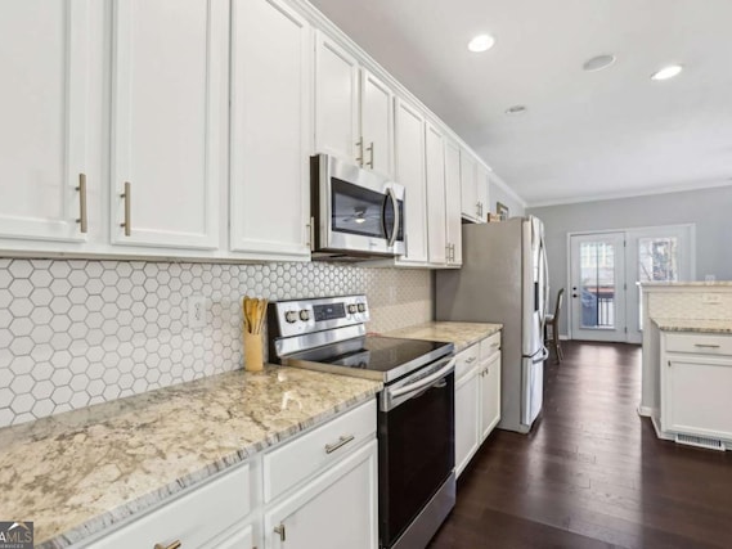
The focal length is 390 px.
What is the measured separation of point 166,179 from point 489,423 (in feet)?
9.05

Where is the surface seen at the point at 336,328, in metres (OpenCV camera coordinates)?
(-0.16, 0.30, 2.14)

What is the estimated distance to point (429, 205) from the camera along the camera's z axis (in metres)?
2.72

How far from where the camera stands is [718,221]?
6213mm

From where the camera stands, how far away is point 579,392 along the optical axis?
420 centimetres

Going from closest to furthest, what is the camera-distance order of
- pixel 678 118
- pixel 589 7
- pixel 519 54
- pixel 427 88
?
1. pixel 589 7
2. pixel 519 54
3. pixel 427 88
4. pixel 678 118

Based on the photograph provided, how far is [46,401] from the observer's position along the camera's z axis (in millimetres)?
1132

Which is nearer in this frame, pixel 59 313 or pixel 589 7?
pixel 59 313

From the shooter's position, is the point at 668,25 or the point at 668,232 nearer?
the point at 668,25

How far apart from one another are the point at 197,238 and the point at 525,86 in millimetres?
2607

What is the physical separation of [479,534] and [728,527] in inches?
49.5

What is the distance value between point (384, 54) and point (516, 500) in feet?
8.93

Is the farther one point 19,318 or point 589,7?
point 589,7

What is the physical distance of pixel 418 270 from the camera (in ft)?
10.8

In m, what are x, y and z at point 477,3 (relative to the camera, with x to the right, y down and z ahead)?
(0.54, -1.32, 1.90)

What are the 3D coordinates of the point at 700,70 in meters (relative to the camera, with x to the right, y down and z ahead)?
(2.25, -1.38, 2.64)

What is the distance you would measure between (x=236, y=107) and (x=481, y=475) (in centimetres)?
252

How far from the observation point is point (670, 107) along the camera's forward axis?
3.27 m

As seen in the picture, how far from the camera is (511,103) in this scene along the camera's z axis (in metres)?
3.07

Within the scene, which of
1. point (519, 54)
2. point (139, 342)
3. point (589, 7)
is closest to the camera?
point (139, 342)

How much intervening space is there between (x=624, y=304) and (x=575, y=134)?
4393 mm

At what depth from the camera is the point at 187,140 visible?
46.3 inches

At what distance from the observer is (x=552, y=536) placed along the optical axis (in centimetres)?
192
